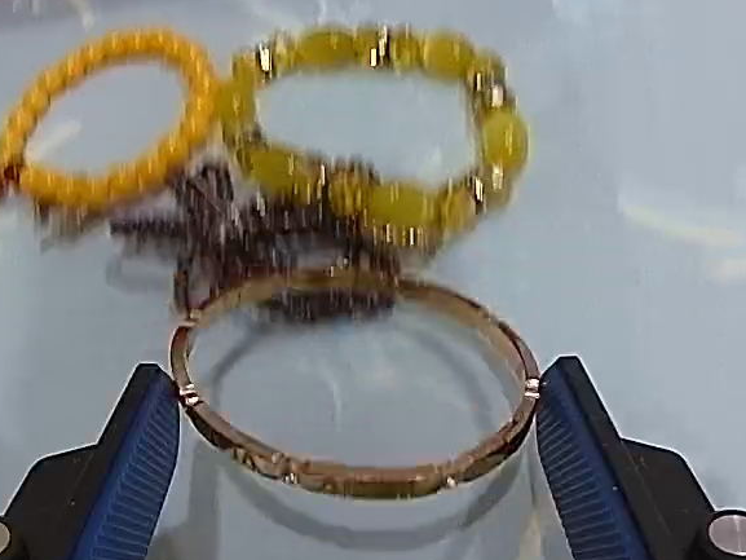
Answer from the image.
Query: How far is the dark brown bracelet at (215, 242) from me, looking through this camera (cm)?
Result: 16.6
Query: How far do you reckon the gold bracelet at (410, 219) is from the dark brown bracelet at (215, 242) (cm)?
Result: 4.2
